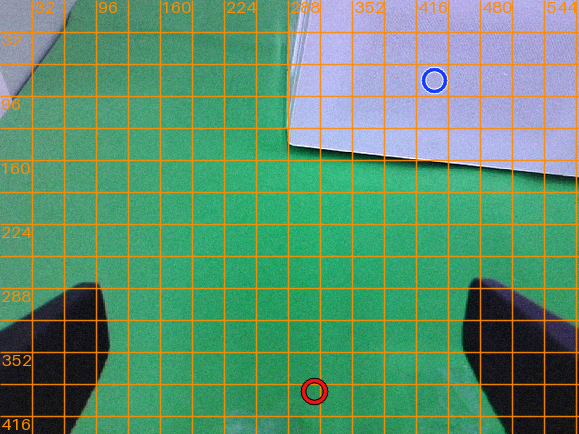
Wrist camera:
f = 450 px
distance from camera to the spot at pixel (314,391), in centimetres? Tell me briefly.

Roughly 35.0 centimetres.

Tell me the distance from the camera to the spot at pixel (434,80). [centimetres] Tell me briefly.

The depth is 45.1 centimetres.

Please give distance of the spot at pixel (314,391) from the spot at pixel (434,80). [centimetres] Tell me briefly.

Best guess: 31.4 centimetres.

